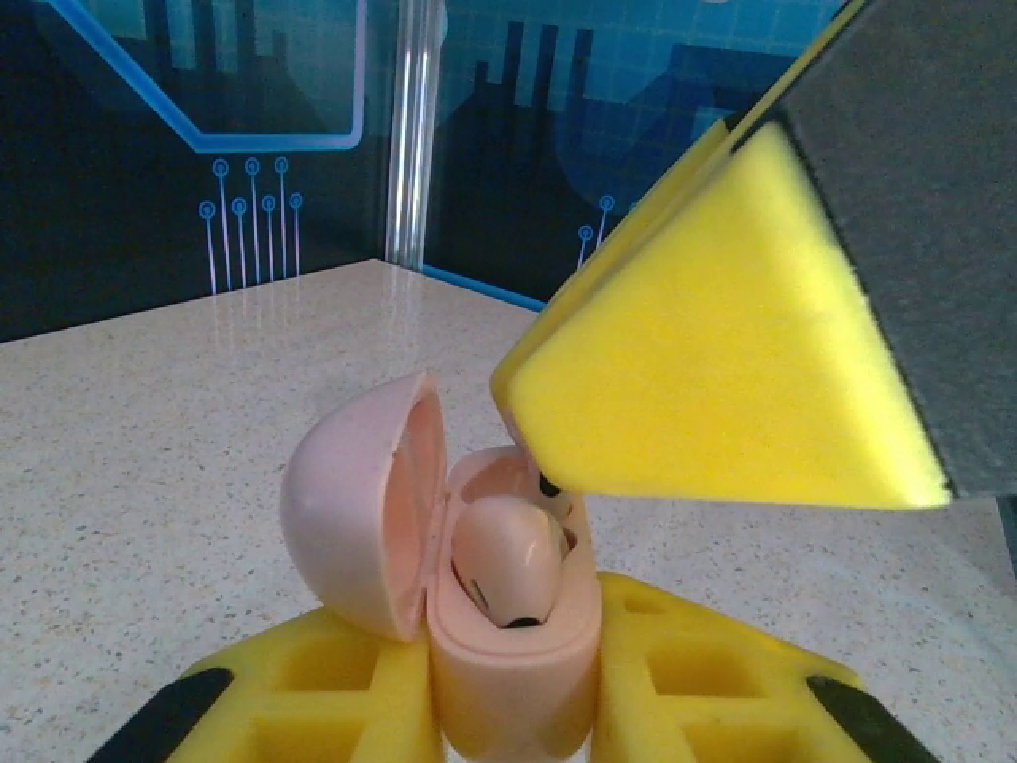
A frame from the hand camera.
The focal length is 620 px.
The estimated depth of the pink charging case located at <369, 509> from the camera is 6 centimeters.
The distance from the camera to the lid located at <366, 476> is 7 centimeters.
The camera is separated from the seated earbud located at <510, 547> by 7 centimeters.
